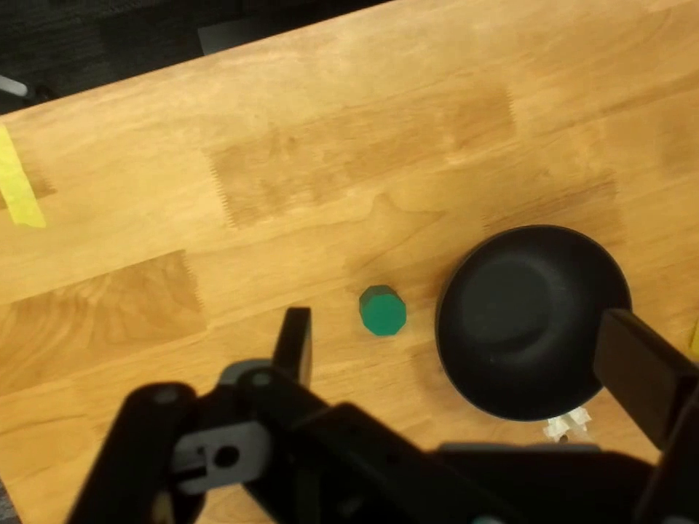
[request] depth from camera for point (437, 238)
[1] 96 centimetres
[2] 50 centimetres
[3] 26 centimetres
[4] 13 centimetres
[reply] [2] 50 centimetres
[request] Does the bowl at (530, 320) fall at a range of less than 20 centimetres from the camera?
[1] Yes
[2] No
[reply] [2] No
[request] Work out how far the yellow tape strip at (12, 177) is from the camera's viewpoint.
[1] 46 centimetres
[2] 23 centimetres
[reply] [1] 46 centimetres
